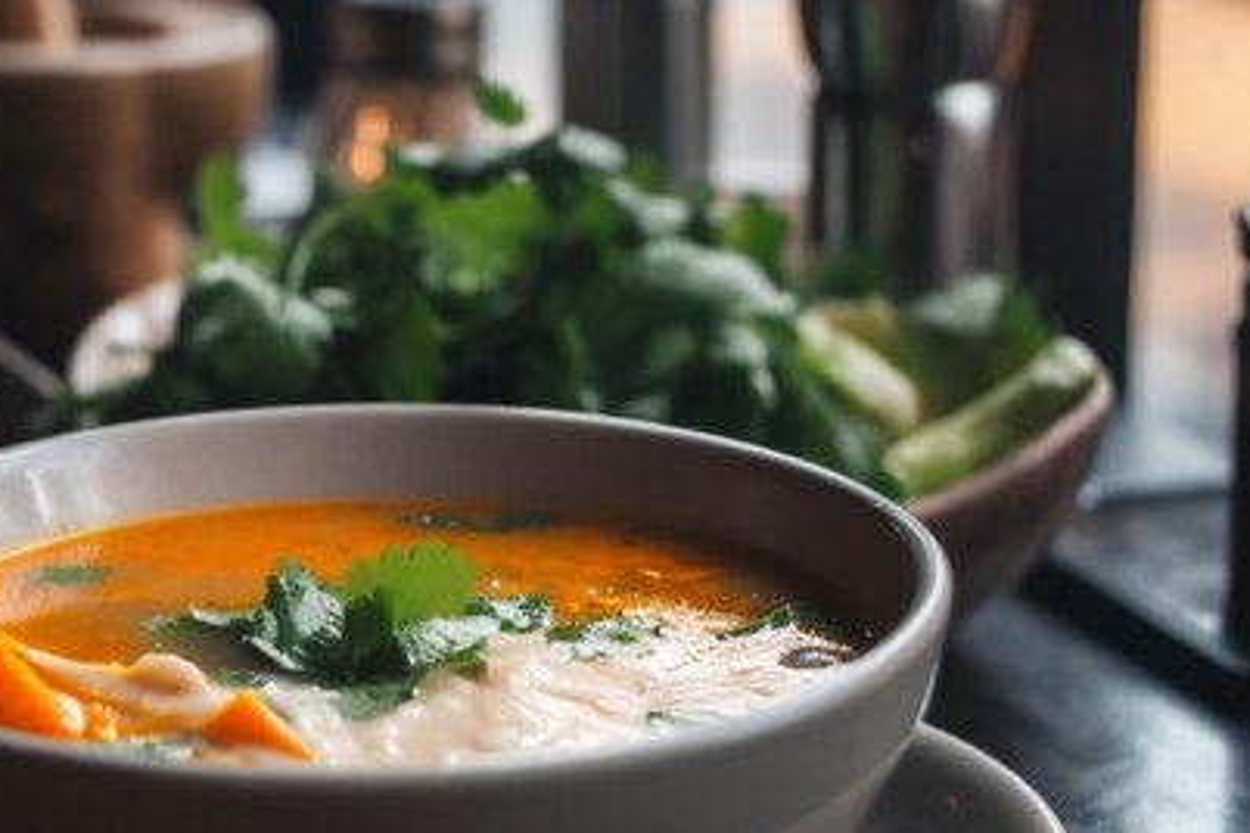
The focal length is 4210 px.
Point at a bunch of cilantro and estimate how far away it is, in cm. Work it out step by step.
Pixel: (573, 312)
Edge pixels: (191, 275), (1040, 349)
Apparent span = sqrt((1040 - 191)^2 + (349 - 275)^2) = 852 px
True span ≈ 16.1 cm
Depth = focal length * true span / apparent span = 4210 * 16.1 / 852 = 79.6 cm
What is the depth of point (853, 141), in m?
0.901
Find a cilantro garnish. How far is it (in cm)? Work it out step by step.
Pixel: (371, 623)
Edge pixels: (157, 629), (545, 610)
Apparent span = sqrt((545 - 157)^2 + (629 - 610)^2) = 388 px
True span ≈ 5.5 cm
Depth = focal length * true span / apparent span = 4210 * 5.5 / 388 = 59.7 cm
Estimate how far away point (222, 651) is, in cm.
60.7
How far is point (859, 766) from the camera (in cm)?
55.3
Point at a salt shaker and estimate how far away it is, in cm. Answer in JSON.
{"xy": [912, 107], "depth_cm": 88.8}
